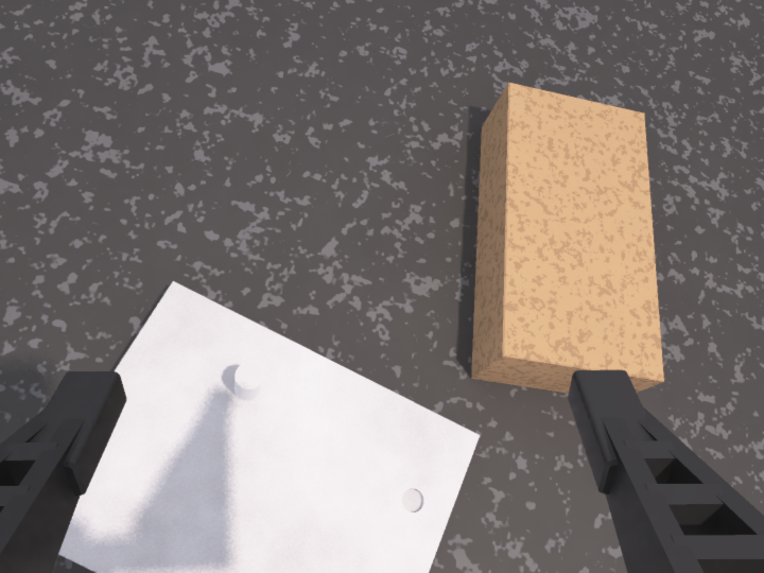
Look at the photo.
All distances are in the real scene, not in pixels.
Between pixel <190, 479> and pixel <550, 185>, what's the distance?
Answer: Around 25.2 cm
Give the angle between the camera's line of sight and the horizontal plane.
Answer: Around 65 deg
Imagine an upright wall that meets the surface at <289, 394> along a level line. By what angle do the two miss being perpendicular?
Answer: Around 0 deg
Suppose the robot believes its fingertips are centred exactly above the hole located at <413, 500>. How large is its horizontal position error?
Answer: Around 7.4 cm
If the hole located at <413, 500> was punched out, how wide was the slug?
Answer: Around 1.2 cm
